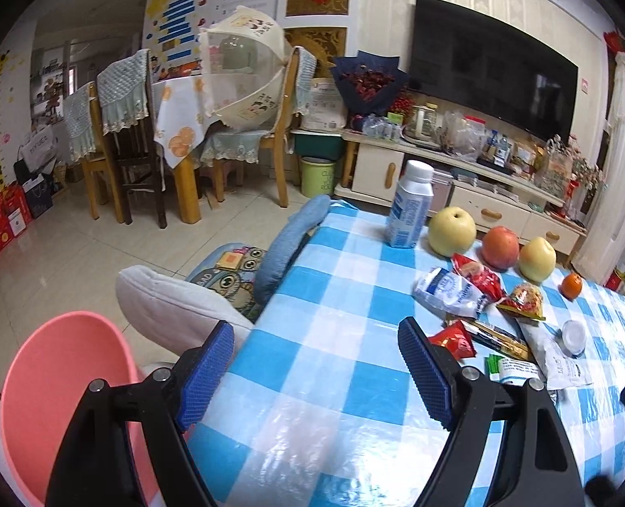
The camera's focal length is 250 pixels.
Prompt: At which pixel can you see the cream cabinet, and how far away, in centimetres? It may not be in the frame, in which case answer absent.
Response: (464, 185), 117.1cm

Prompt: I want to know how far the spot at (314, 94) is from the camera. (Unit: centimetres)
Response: 130.2cm

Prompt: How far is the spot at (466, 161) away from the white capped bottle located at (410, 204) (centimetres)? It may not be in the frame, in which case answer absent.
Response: 110.8cm

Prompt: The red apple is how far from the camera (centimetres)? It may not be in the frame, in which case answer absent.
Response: 33.5cm

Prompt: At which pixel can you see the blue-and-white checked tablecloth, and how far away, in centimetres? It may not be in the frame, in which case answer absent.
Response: (344, 284), 31.4cm

